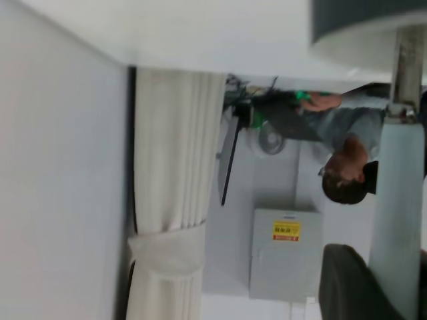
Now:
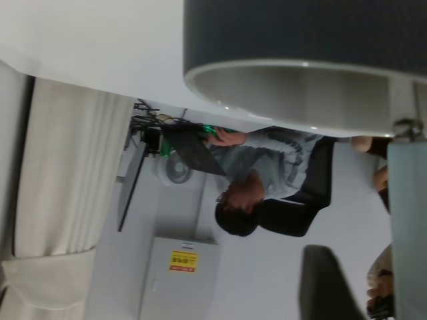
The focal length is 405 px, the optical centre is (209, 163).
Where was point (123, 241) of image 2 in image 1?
[226, 214]
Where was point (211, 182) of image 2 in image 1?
[306, 150]
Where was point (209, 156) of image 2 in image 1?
[302, 123]
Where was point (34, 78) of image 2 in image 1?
[135, 68]
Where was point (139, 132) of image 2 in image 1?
[230, 107]
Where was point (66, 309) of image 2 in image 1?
[186, 279]
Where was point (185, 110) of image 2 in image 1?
[275, 78]
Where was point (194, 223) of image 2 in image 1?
[293, 192]
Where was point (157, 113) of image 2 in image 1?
[247, 85]
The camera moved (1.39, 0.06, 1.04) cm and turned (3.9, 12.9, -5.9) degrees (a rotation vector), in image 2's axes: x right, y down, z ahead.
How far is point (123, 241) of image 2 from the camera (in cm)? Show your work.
Same point in image 1: (226, 214)
Lens distortion: small
Corrected for the turn = (226, 214) rotated by (-3.9, -12.9, 5.9) degrees = (127, 240)
Parallax in x = 127 - 123 = 4 px, too small to triangulate
Depth by eye ≈ 317.4 cm
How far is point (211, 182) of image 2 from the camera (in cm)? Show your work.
Same point in image 1: (306, 150)
Lens distortion: small
Corrected for the turn = (306, 150) rotated by (-3.9, -12.9, 5.9) degrees = (213, 183)
Parallax in x = 213 - 211 = 2 px, too small to triangulate
Depth by eye ≈ 327.9 cm
